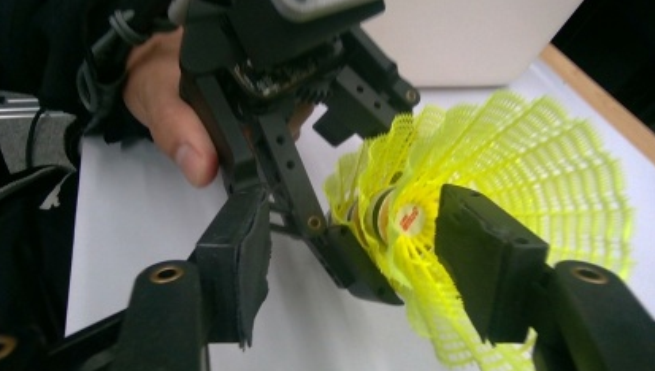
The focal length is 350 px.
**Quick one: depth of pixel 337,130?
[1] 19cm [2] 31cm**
[1] 19cm

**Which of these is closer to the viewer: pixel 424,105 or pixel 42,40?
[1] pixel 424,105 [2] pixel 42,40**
[2] pixel 42,40

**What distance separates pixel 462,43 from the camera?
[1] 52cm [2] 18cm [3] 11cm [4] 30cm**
[4] 30cm

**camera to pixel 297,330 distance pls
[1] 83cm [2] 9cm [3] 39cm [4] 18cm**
[4] 18cm

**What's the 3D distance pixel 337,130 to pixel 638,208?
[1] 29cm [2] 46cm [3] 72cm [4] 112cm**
[1] 29cm

